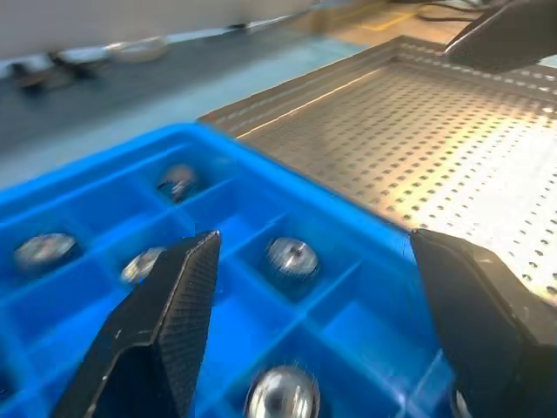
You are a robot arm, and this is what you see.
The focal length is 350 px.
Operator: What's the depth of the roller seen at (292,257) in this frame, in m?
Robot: 0.205 m
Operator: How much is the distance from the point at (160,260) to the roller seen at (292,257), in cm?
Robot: 13.2 cm
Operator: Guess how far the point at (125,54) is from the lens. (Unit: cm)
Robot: 61.3 cm
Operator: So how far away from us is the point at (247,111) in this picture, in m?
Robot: 0.381 m
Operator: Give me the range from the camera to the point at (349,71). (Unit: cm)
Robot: 49.2 cm
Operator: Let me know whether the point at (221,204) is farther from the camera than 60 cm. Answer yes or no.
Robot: no
